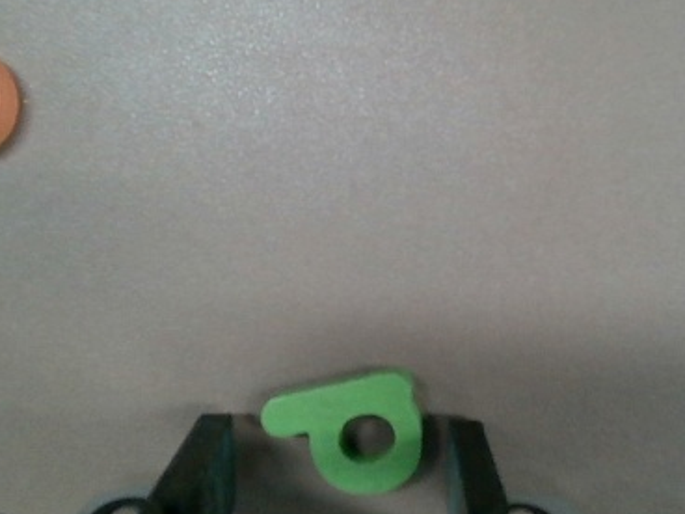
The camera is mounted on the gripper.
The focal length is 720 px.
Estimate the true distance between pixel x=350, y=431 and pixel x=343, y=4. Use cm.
~9.4 centimetres
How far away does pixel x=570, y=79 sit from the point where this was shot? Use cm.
~15.2 centimetres
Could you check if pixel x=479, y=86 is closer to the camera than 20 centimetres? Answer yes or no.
yes
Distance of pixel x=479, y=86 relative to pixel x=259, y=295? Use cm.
~6.7 centimetres
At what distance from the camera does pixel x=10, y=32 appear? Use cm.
~17.0 centimetres
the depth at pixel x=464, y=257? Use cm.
~15.7 centimetres
